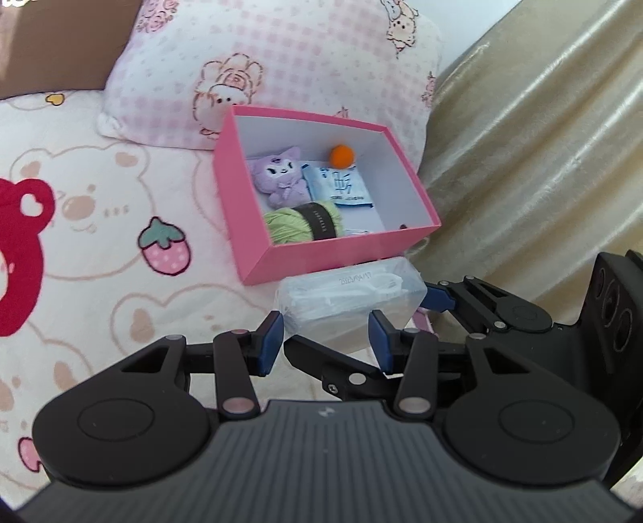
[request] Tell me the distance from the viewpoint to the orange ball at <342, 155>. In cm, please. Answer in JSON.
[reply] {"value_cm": 49}
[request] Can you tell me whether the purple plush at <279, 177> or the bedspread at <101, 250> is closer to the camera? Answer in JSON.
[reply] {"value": "bedspread"}
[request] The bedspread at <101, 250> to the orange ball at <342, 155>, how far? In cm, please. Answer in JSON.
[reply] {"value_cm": 39}
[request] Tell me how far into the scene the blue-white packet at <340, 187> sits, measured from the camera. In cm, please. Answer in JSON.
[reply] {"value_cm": 49}
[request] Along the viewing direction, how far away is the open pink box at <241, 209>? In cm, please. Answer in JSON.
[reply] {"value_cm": 33}
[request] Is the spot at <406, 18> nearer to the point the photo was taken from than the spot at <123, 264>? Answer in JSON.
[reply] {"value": false}
